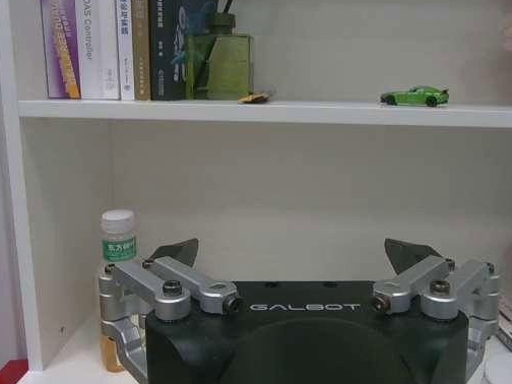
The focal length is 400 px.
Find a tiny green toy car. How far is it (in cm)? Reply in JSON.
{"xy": [420, 96], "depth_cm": 49.3}
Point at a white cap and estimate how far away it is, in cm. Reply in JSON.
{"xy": [118, 220], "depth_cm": 49.5}
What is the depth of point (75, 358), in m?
0.541
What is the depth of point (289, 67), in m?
0.671
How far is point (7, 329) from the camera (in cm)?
77.8
